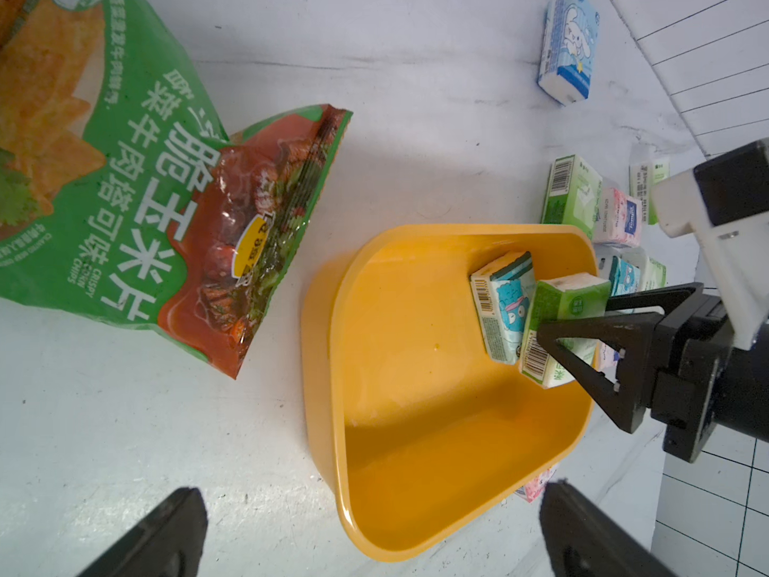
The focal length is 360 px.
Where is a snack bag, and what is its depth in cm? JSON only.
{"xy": [53, 179], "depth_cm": 11.7}
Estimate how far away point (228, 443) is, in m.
0.20
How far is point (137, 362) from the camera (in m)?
0.17
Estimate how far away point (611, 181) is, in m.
0.43
